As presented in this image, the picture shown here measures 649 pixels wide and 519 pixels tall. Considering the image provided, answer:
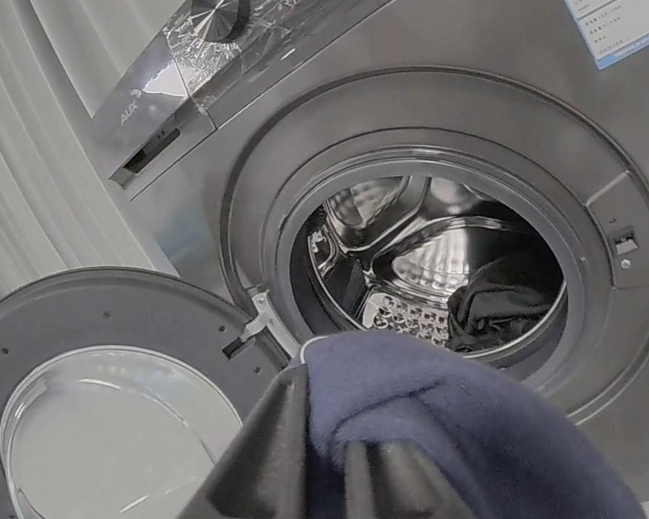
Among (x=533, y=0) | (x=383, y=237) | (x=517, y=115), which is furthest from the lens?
(x=383, y=237)

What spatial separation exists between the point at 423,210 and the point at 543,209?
0.367m

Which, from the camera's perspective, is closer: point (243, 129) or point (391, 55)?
point (391, 55)

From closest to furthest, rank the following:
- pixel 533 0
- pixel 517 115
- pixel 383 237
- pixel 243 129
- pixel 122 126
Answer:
pixel 533 0
pixel 517 115
pixel 243 129
pixel 122 126
pixel 383 237

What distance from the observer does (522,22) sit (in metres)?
0.203

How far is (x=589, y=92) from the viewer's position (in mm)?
212

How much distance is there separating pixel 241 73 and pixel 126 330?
30.1 centimetres

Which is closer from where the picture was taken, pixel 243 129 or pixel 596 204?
pixel 596 204

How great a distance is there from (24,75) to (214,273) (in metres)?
1.468

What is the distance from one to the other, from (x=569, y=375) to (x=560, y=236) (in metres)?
0.165

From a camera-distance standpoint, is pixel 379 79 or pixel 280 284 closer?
pixel 379 79

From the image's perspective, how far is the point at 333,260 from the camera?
76.1 cm

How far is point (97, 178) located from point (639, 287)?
59.07 inches

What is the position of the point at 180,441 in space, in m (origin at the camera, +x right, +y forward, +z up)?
(-0.143, 0.374, -0.191)

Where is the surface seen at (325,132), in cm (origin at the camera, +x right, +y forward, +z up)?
(0.1, 31.9, 10.9)

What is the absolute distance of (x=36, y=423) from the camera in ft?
1.152

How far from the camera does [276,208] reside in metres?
0.389

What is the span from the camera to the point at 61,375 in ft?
1.200

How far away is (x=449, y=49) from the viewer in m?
0.233

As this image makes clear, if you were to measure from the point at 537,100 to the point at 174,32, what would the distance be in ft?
1.071

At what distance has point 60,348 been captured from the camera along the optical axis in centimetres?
37.7

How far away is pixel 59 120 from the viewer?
1.197 m

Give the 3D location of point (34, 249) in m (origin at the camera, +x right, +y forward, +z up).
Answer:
(-1.609, 1.837, -0.019)
